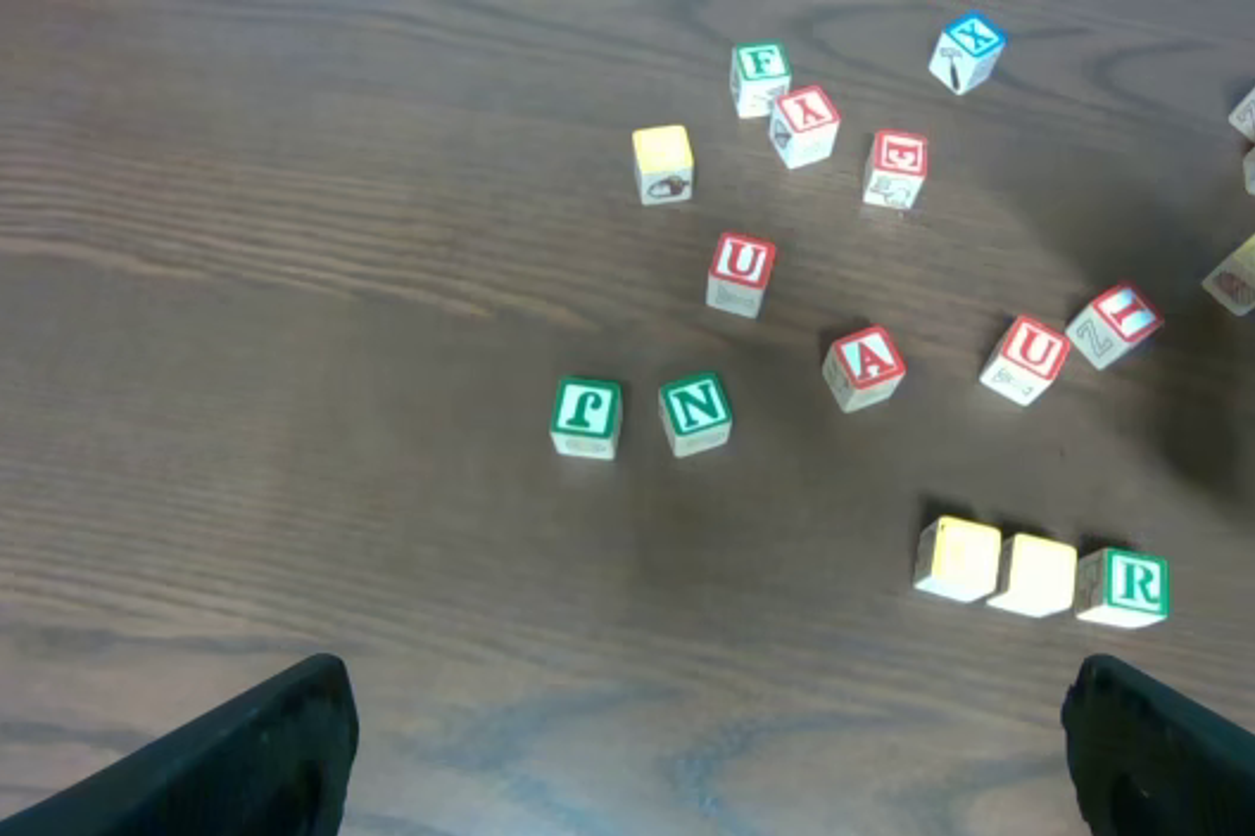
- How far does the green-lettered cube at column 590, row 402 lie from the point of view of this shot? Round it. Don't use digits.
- fifteen inches
